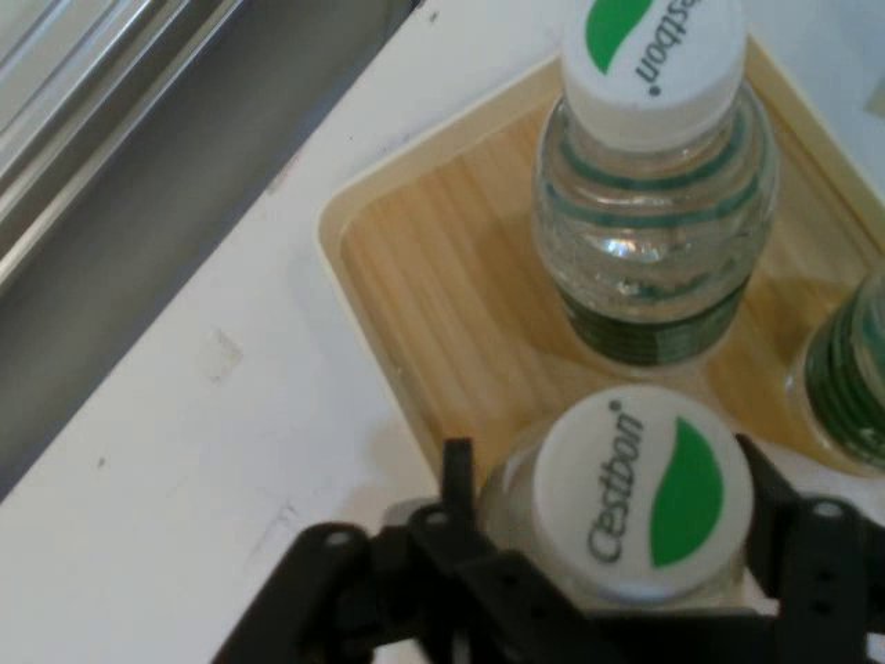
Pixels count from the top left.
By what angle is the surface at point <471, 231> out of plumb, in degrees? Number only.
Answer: 89
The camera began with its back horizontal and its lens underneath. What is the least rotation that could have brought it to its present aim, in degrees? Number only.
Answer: 20
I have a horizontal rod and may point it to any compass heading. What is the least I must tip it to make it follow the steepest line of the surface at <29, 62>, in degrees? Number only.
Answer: 0
